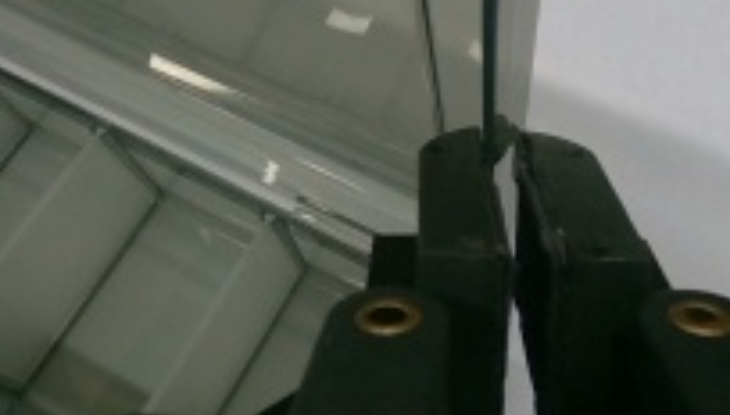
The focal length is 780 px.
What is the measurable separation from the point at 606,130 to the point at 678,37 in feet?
0.134

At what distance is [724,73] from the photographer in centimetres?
22.3

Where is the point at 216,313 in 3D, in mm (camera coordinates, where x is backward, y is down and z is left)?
(-172, 22, 31)

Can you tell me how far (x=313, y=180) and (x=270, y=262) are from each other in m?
0.023

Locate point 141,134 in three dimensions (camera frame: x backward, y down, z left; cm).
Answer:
(-18.9, -1.8, 5.3)

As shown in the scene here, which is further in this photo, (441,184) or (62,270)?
(62,270)

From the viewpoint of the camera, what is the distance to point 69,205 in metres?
0.193

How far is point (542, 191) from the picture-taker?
0.090 m

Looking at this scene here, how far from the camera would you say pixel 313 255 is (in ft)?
0.654

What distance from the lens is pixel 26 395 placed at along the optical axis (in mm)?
211

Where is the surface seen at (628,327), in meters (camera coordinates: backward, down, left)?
(-0.073, 0.011, -0.025)

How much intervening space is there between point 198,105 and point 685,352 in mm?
151

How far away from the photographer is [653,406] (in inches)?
2.59

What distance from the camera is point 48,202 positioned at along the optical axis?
0.185 metres

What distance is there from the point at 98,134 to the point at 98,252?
36 millimetres

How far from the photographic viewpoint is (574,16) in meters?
0.237

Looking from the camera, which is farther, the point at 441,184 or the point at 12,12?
the point at 12,12

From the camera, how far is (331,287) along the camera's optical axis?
8.33 inches

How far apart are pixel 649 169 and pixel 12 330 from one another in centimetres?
17.0

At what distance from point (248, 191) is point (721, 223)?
0.417 ft
